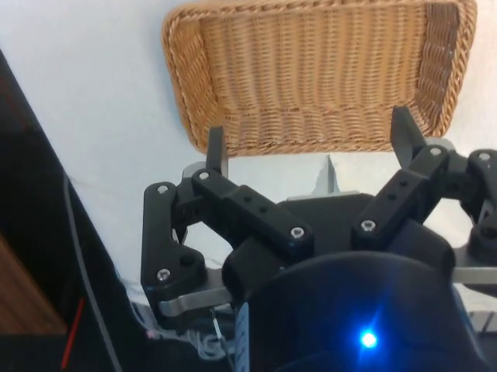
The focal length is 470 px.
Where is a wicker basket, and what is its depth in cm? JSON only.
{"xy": [311, 77], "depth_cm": 54.2}
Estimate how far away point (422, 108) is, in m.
0.544
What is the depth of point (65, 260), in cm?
115.3
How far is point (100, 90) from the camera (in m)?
0.582
